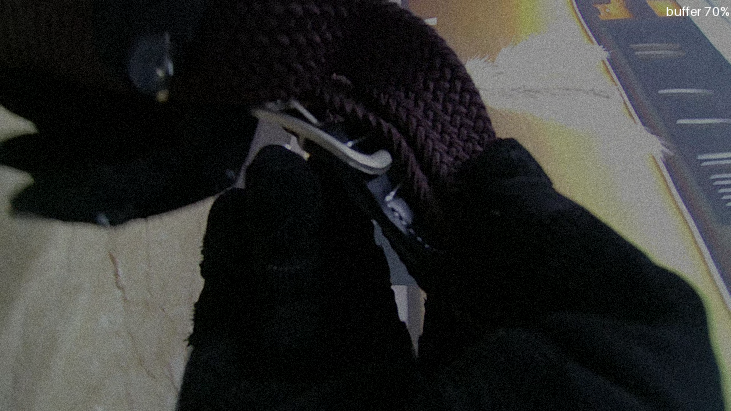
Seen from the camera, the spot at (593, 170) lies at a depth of 44.8 cm.
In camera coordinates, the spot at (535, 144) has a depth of 48.2 cm.
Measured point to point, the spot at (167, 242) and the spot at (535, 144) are 52.8 cm apart.
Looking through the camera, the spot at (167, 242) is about 36.5 cm away.
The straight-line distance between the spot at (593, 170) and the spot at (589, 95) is 15.9 cm.
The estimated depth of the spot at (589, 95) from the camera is 51.8 cm.
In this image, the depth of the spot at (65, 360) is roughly 24.3 cm.
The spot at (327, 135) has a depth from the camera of 9.2 cm.
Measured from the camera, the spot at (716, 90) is 48.7 cm away.
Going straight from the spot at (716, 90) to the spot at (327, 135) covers 71.7 cm.
